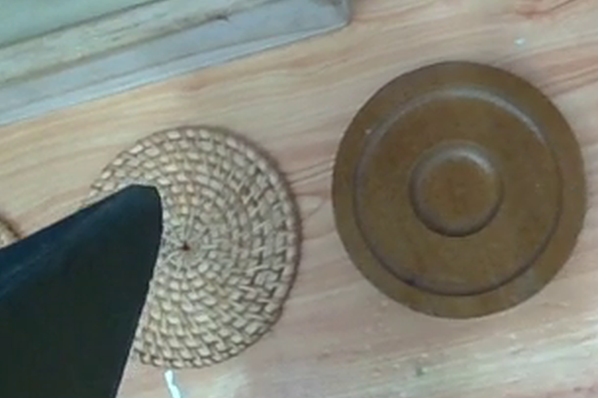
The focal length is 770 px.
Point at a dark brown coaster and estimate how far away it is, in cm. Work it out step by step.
Location: (461, 173)
Edge pixels: (459, 63), (459, 316)
Size in the image = 316 − 63 = 253 px
Real size ≈ 10.8 cm
Depth = focal length × real size / size in the image = 770 × 10.8 / 253 = 32.9 cm
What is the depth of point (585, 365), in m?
0.313
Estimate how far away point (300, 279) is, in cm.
33.6
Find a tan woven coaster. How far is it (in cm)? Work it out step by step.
Location: (226, 269)
Edge pixels: (174, 130), (235, 354)
Size in the image = √((235 − 174)² + (354 − 130)²) = 232 px
Real size ≈ 10.4 cm
Depth = focal length × real size / size in the image = 770 × 10.4 / 232 = 34.5 cm
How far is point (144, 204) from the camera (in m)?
0.144
